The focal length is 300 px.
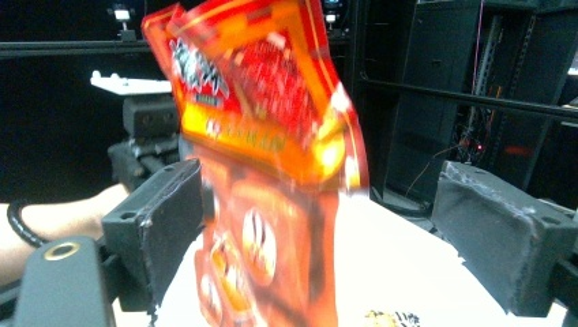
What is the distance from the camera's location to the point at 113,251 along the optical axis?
64 mm

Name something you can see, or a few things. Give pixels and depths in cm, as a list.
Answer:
- blurred bag (273, 136): 15.2 cm

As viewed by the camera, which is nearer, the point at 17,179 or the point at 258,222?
the point at 258,222

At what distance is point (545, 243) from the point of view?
0.061 metres

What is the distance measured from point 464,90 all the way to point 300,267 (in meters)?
1.612

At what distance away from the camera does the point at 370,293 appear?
0.470m

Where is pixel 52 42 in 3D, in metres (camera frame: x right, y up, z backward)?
(-0.751, 0.383, -0.937)

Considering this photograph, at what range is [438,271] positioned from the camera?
51.1cm

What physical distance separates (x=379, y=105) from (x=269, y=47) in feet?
5.523

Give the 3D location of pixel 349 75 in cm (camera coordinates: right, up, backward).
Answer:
(32.9, 46.9, -158.7)

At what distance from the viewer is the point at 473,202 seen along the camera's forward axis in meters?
0.079

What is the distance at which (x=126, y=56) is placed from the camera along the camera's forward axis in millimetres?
1080

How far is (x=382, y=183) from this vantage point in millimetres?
1836

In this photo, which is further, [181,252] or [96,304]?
[181,252]

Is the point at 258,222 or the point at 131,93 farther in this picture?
the point at 131,93

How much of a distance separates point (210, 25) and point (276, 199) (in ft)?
0.315

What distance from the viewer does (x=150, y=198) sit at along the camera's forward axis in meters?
0.071

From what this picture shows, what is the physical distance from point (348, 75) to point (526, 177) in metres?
1.031
